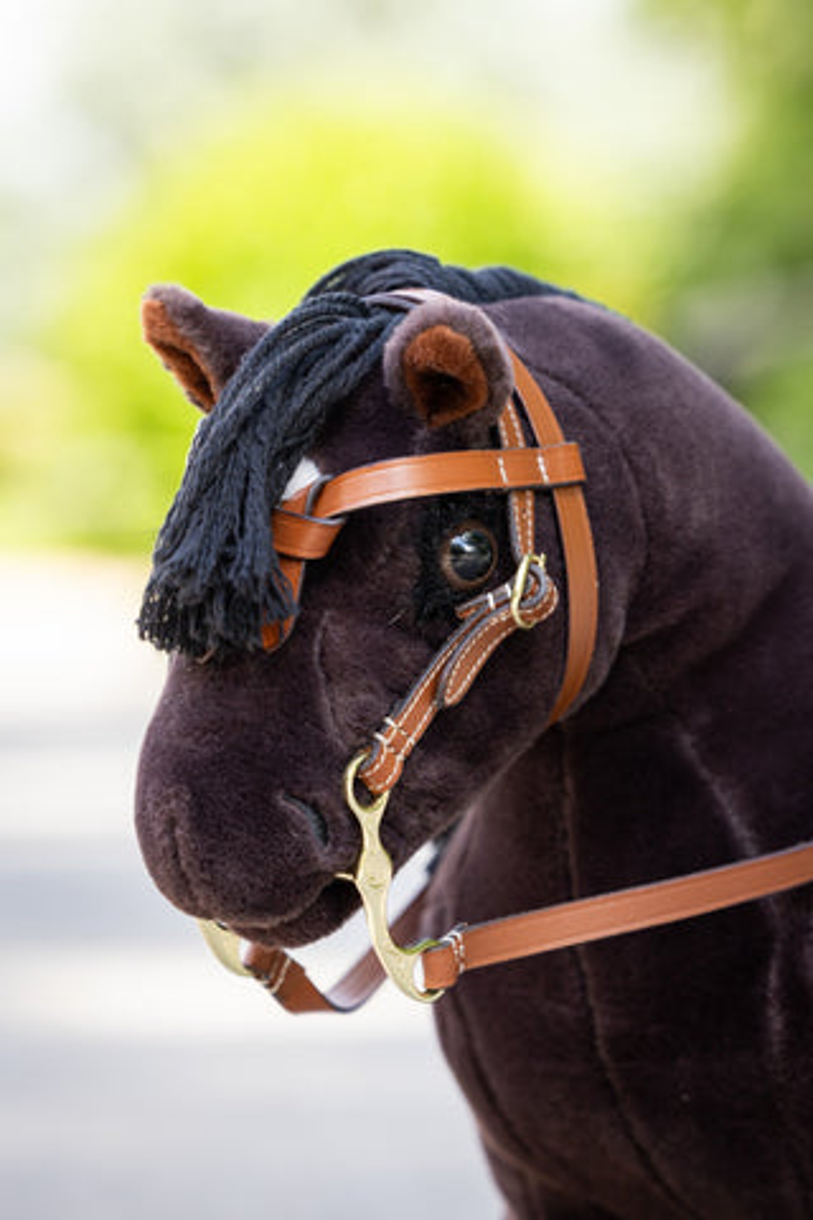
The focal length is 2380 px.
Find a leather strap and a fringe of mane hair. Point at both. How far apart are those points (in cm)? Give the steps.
Leather strap: at (570, 550), depth: about 54.9 cm
Fringe of mane hair: at (270, 448), depth: about 52.3 cm
Difference across the image: about 7.1 cm
Depth difference = 54.9 - 52.3 = 2.6 cm
Total distance = sqrt(difference across the image^2 + depth difference^2) = sqrt(7.1^2 + 2.6^2) = 7.6 cm
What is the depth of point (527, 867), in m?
0.609
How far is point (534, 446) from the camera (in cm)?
54.8
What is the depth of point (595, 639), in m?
0.559
